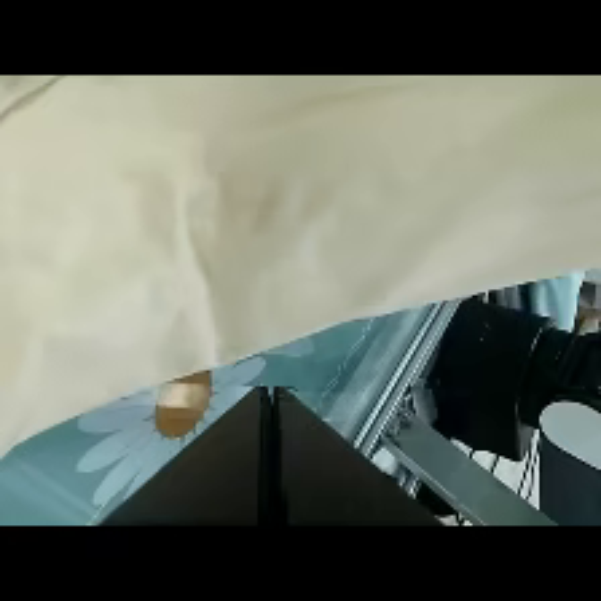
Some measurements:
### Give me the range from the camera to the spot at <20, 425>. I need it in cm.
23.4

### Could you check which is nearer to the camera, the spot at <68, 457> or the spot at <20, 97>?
spot at <20, 97>

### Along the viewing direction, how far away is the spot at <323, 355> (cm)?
41.1

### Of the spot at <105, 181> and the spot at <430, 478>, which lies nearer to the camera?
spot at <105, 181>

